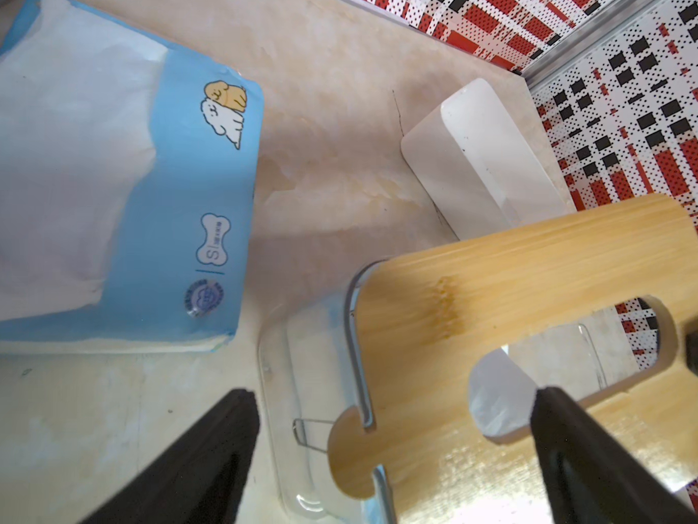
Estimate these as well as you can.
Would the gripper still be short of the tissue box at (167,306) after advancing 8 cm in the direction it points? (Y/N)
N.
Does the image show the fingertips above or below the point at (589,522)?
Above.
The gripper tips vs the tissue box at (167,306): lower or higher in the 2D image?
Lower.
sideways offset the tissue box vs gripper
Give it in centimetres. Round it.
Left by 9 cm.
